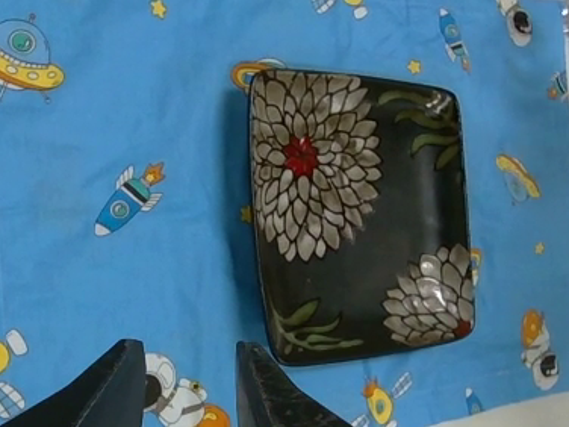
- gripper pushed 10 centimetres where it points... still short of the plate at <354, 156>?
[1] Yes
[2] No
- 1
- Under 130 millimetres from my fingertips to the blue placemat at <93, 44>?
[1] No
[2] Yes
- 1
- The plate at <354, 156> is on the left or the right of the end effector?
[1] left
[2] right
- 2
